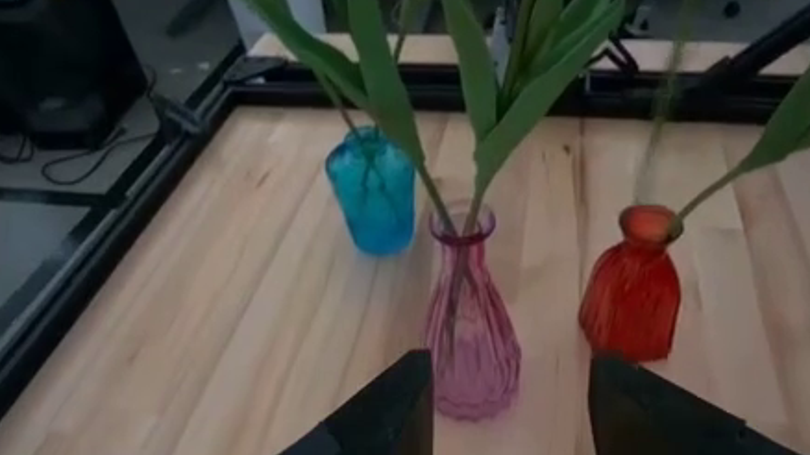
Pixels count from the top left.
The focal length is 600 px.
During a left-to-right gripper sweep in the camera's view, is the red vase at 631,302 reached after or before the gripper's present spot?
After
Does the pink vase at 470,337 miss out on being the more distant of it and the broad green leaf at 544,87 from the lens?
No
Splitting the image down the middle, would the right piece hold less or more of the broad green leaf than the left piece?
More
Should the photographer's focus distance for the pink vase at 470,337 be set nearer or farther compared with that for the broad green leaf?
Farther
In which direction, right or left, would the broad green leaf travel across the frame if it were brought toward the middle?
Left
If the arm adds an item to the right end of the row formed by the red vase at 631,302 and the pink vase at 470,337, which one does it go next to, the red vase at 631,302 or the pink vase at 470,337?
The red vase
